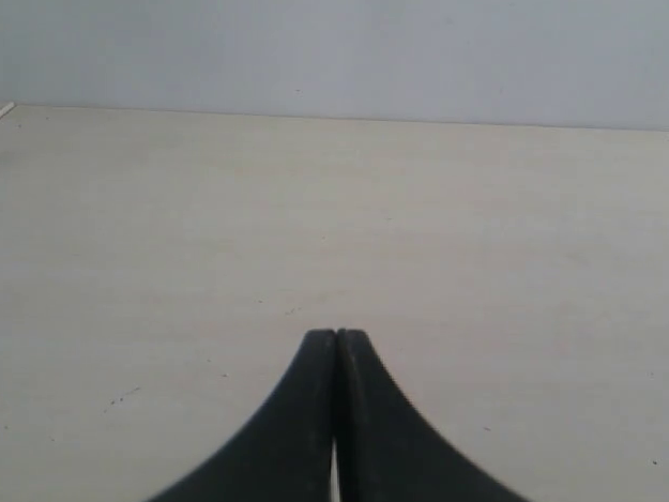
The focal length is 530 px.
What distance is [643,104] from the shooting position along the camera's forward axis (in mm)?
655

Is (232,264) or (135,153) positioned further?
(135,153)

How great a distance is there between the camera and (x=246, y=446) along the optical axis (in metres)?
0.073

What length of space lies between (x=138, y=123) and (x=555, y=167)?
0.484m

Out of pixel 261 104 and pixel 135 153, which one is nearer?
pixel 135 153

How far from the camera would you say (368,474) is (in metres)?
0.067

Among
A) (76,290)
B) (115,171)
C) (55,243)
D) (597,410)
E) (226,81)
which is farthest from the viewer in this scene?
(226,81)

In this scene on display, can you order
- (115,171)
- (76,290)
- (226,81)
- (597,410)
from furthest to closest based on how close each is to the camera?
1. (226,81)
2. (115,171)
3. (76,290)
4. (597,410)

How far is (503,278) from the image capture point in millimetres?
424

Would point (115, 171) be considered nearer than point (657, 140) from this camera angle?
Yes

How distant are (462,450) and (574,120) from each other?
516 millimetres

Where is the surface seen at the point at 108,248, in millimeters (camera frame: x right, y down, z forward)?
(-183, -2, 430)

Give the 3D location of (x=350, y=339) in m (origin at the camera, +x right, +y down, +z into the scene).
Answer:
(0.003, 0.018, 0.111)

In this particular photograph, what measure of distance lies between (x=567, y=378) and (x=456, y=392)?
76 mm

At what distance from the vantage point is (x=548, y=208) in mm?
515

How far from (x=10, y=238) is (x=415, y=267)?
1.091 feet

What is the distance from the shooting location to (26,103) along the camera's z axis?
642 millimetres

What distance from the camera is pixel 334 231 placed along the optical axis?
46.6 centimetres

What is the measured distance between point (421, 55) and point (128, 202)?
36.4 cm

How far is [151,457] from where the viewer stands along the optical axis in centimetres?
29.0

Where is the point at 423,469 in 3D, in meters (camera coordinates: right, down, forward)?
(0.011, 0.027, 0.068)

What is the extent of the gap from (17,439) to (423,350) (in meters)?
0.244

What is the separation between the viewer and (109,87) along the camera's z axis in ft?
2.059
